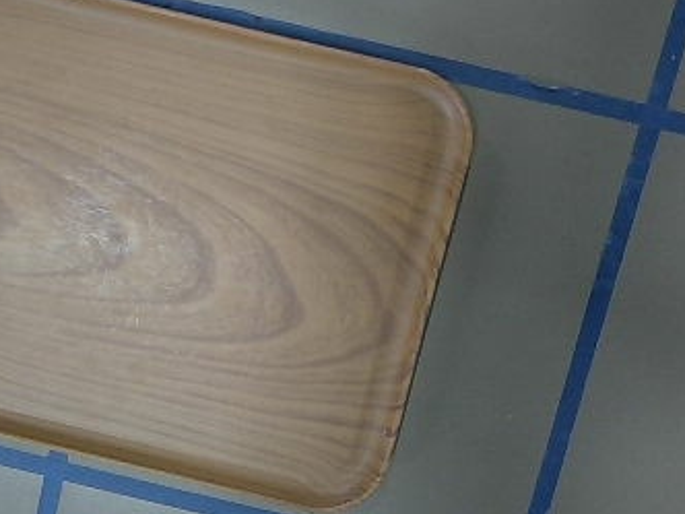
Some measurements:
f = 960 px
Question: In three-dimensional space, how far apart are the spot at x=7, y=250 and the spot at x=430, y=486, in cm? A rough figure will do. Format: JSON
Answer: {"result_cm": 24}

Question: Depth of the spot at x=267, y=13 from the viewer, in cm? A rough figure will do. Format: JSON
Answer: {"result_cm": 45}

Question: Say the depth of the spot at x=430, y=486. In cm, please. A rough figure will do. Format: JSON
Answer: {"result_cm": 49}

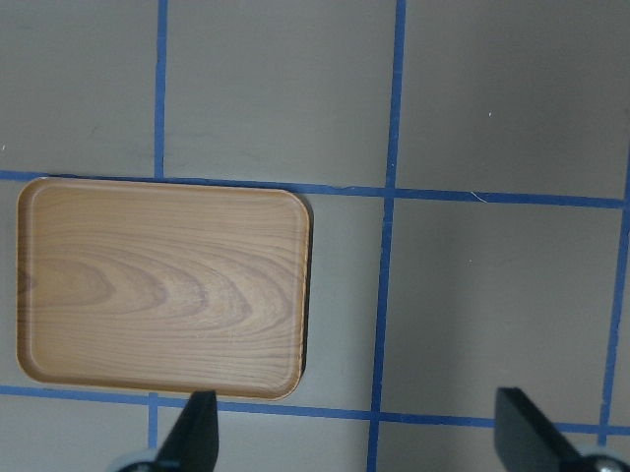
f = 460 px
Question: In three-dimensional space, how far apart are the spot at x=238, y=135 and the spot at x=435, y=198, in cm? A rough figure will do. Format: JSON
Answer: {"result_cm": 22}

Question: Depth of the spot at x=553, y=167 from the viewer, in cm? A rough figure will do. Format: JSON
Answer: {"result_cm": 47}

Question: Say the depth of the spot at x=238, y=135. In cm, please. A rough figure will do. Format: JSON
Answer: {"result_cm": 48}

